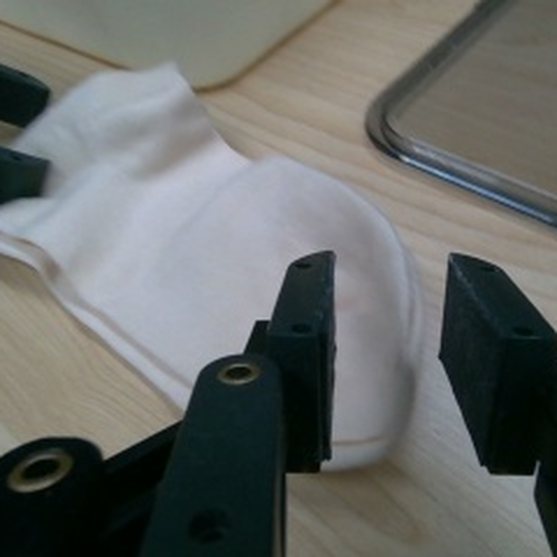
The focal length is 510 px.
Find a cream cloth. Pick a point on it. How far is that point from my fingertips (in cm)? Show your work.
Where the fingertips would meet: at (389, 307), depth ≈ 11.2 cm
Cream cloth: at (168, 226), depth ≈ 17.9 cm
Ahead = object depth - fingertip depth = 17.9 - 11.2 = 6.7 cm
Right of the fingertips ≈ -7.3 cm
Down from the fingertips ≈ -2.5 cm
Straight-line distance = √(ahead² + right² + down²) = √(6.7² + (-7.3)² + (-2.5)²) = 10.2 cm
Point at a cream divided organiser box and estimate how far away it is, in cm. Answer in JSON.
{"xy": [212, 35], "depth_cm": 22.0}
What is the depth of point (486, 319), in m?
0.081
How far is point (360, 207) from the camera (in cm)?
16.7
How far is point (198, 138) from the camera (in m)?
0.195
